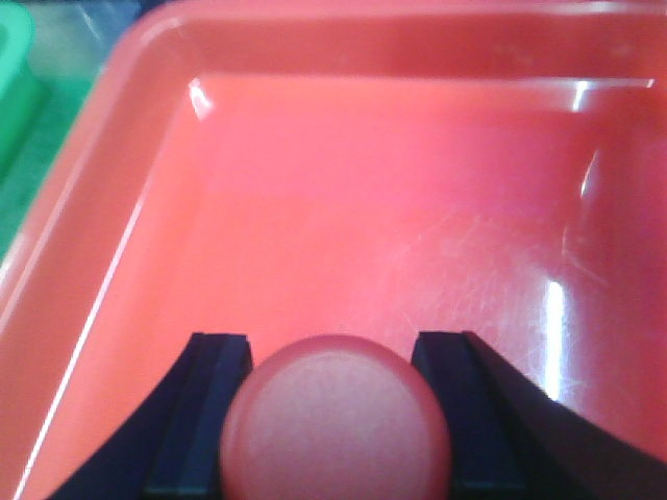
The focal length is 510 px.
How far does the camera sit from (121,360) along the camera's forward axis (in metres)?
0.201

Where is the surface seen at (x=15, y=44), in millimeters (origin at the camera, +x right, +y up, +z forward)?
(-153, 92, 249)

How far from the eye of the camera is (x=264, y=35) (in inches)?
9.19

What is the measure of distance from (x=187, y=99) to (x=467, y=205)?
14.2 centimetres

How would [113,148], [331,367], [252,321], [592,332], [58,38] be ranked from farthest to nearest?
1. [58,38]
2. [113,148]
3. [252,321]
4. [592,332]
5. [331,367]

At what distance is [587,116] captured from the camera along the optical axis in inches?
8.08

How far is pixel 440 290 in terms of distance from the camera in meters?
0.187

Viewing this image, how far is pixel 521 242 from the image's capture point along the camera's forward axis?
189mm

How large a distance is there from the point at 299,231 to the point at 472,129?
0.083 meters

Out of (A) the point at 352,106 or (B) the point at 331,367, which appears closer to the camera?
(B) the point at 331,367

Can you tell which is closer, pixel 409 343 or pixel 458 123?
pixel 409 343

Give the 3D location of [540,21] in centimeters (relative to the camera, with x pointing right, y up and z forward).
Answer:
(7.9, 8.1, 19.6)

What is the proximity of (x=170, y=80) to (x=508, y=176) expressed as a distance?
0.516 ft

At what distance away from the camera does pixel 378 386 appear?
8.2 cm

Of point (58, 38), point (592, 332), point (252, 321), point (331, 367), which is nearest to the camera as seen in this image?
point (331, 367)

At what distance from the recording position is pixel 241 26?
23.3cm

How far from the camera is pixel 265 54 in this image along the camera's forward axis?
9.48 inches

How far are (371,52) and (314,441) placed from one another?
0.186m

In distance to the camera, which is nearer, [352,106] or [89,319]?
[89,319]

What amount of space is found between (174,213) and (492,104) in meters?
0.144

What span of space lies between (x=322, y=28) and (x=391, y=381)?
0.180m

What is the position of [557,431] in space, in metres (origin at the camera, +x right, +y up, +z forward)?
(0.033, -0.029, 0.076)

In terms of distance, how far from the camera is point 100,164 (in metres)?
0.214
